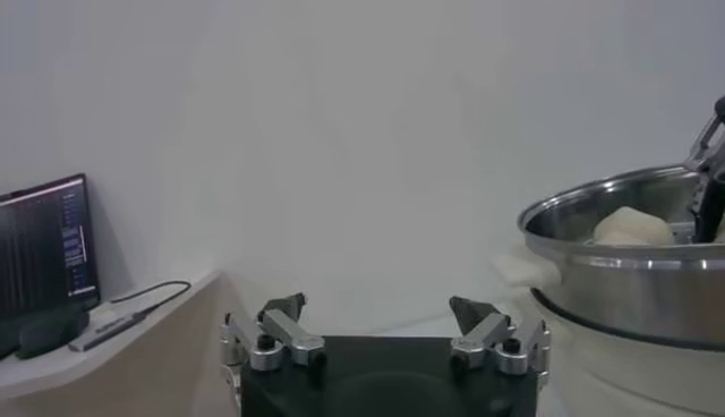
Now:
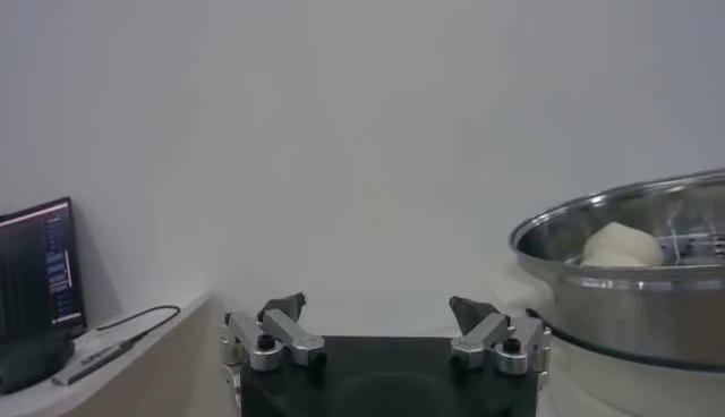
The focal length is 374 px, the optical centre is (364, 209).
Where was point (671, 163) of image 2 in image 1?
[688, 150]
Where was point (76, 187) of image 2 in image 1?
[90, 164]
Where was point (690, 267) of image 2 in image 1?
[701, 246]
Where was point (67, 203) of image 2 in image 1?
[81, 179]
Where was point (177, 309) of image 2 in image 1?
[187, 285]
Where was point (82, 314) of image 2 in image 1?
[96, 287]
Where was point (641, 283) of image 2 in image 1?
[650, 262]
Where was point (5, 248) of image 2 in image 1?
[23, 222]
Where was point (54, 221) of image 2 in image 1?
[69, 197]
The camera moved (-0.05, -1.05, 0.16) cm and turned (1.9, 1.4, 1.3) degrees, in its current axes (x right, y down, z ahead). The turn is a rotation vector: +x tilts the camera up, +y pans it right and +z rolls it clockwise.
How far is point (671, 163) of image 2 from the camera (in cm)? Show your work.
In image 1: (688, 150)
Lens distortion: small
With the camera's turn undone = (688, 150) rotated by (-1.9, -1.4, -1.3) degrees = (670, 157)
Shift in y = 157 − 163 = -6 px, too small to triangulate
Depth by eye ≈ 63.4 cm
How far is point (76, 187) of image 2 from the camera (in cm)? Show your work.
In image 1: (90, 164)
Lens distortion: small
With the camera's turn undone = (90, 164) rotated by (-1.9, -1.4, -1.3) degrees = (76, 182)
Shift in y = 182 − 187 = -5 px, too small to triangulate
Depth by eye ≈ 72.5 cm
